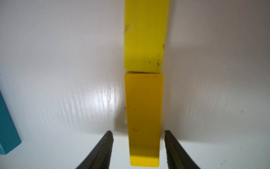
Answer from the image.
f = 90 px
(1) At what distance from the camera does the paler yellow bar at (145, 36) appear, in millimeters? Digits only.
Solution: 66
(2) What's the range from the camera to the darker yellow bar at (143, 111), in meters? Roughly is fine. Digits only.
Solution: 0.08
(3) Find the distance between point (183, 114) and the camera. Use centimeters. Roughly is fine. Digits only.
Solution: 10
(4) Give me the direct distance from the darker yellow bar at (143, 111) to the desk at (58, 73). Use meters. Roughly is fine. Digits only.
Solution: 0.09
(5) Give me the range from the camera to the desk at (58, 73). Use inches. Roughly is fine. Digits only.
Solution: 4
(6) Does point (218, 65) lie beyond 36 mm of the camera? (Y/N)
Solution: Y
